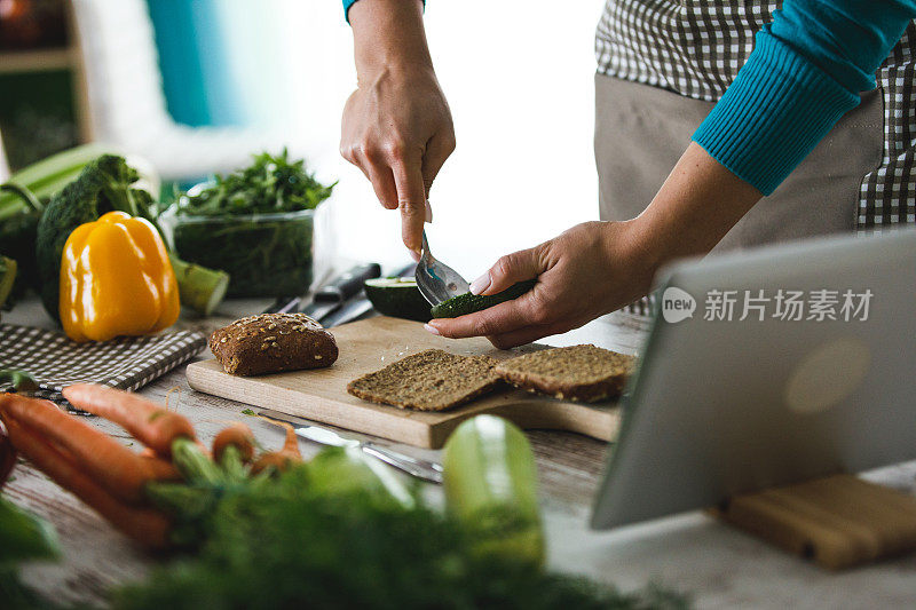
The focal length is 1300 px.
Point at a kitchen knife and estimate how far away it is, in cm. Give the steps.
Location: (363, 445)
Edge pixels: (258, 413), (441, 475)
Apparent size = sqrt((441 - 258)**2 + (475 - 413)**2) = 193 px
True size ~ 12.0 cm
Depth = focal length * true size / apparent size = 1300 * 12.0 / 193 = 80.8 cm
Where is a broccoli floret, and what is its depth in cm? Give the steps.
Location: (83, 210)
Edge pixels: (41, 299), (125, 161)
Apparent size = sqrt((125 - 41)**2 + (299 - 161)**2) = 162 px
True size ~ 14.4 cm
Depth = focal length * true size / apparent size = 1300 * 14.4 / 162 = 115.6 cm
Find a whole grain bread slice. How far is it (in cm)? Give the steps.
Location: (428, 381)
Edge pixels: (347, 389), (495, 373)
Apparent size = sqrt((495 - 347)**2 + (389 - 373)**2) = 149 px
True size ~ 10.4 cm
Depth = focal length * true size / apparent size = 1300 * 10.4 / 149 = 90.7 cm
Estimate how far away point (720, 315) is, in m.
0.667
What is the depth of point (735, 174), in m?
0.951
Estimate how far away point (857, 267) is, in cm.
68.9
